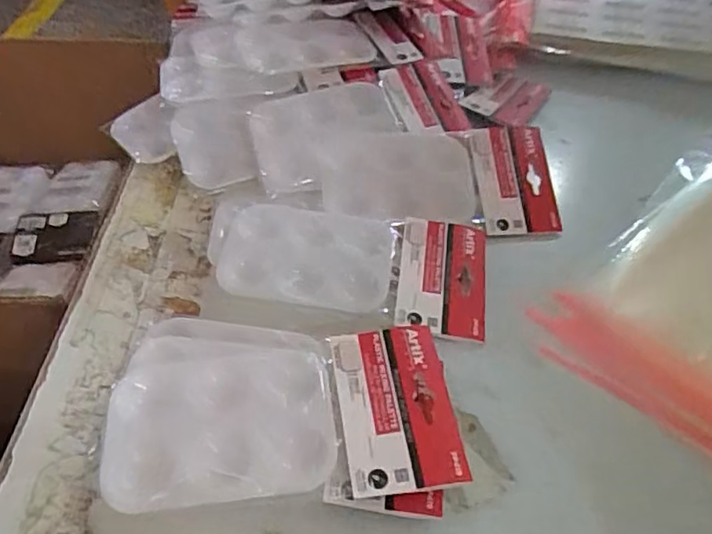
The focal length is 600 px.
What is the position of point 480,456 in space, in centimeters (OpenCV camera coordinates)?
(7.4, 11.3, 35.9)

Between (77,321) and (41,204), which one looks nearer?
(77,321)

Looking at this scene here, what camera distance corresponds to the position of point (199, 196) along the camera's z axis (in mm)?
521

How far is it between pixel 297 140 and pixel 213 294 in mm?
158

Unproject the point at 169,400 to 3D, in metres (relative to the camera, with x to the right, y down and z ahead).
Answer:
(-0.106, 0.076, 0.342)

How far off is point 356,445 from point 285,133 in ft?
0.95

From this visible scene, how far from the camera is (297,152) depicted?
1.696 ft

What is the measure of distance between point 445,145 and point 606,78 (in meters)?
0.24

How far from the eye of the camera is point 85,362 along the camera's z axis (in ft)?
1.32

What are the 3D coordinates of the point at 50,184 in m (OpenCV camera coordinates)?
(-0.403, -0.109, 0.791)

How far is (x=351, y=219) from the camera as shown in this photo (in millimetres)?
466

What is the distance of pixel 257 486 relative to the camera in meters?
0.31

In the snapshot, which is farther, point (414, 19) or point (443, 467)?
point (414, 19)

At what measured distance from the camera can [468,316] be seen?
428mm

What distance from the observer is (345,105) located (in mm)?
523

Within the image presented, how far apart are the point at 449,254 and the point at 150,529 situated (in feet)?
0.89

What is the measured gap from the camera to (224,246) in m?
0.46

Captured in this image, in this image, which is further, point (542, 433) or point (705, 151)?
point (705, 151)

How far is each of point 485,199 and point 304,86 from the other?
0.19 meters

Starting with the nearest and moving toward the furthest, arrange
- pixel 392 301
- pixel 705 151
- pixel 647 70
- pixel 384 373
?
pixel 384 373 → pixel 392 301 → pixel 705 151 → pixel 647 70

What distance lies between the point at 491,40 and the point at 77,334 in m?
0.51

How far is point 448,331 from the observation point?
419mm

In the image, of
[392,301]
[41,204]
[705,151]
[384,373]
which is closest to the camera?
[384,373]
